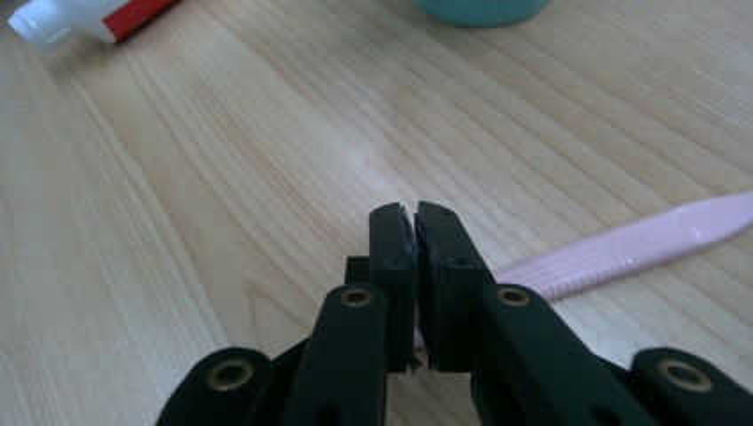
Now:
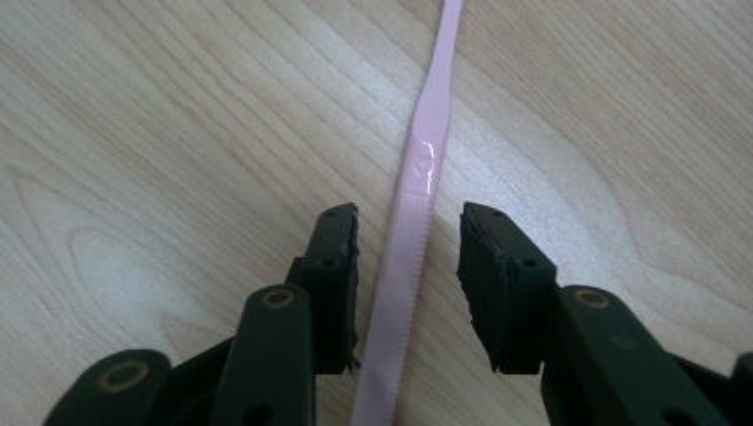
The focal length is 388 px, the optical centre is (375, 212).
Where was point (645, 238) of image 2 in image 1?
out of view
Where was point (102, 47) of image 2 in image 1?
[363, 171]
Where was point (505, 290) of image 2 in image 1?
on the gripper
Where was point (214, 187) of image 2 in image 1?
hidden
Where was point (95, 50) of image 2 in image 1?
[355, 174]
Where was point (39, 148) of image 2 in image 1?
[283, 265]
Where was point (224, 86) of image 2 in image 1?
[493, 216]
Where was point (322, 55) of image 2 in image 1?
[608, 192]
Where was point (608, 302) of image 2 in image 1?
on the gripper
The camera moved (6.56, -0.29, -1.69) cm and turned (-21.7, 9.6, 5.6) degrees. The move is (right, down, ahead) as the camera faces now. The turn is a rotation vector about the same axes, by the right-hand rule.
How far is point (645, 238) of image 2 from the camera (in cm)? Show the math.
In image 1: out of view, so can't triangulate
Depth by eye ≈ 12.6 cm
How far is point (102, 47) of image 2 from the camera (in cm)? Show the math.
In image 1: (363, 171)
Lens distortion: small
With the camera's turn undone = (363, 171) rotated by (21.7, -9.6, -5.6) degrees = (278, 10)
Shift in x = 278 − 102 = 176 px
Pixels from centre = 278 − 375 = -97 px
Depth = (focal length × move right − pixels from centre × move ahead) ÷ shift = (388 × 6.56 − (-97) × (-1.69)) ÷ 176 = (2545.28 − 163.93) ÷ 176 = 2381.35 ÷ 176 = 13.5 cm
